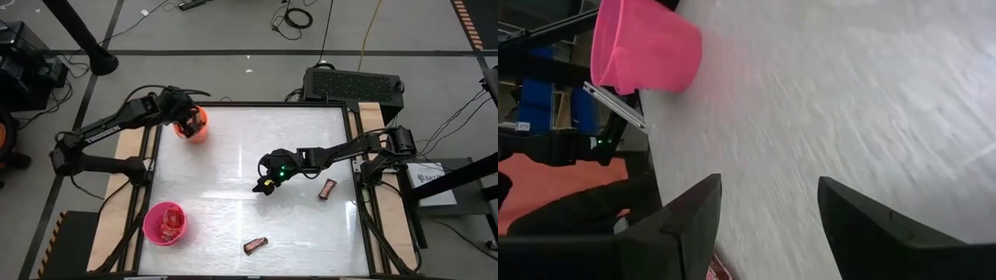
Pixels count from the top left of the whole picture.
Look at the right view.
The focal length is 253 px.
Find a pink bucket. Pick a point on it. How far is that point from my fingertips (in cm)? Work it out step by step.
Where the fingertips would meet: at (772, 183), depth ≈ 10.9 cm
Pink bucket: at (647, 47), depth ≈ 30.6 cm
Forward = object depth − fingertip depth = 30.6 − 10.9 = 19.7 cm
Right of the fingertips ≈ -13.3 cm
Down from the fingertips ≈ -13.3 cm
Straight-line distance = √(forward² + right² + down²) = √(19.7² + (-13.3)² + (-13.3)²) = 27.2 cm
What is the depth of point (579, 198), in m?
1.086
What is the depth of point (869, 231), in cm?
6.9
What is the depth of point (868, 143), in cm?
18.1
